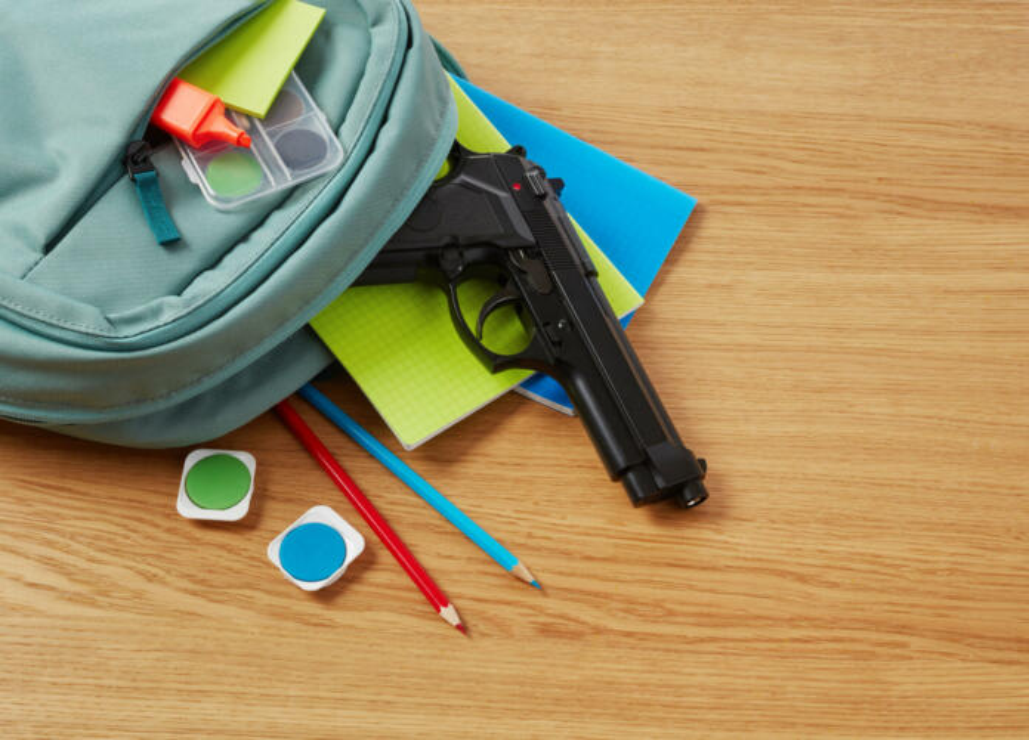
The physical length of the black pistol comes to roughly 22 cm.
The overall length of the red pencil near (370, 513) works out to 15 cm.
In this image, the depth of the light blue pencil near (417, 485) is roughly 73 cm.
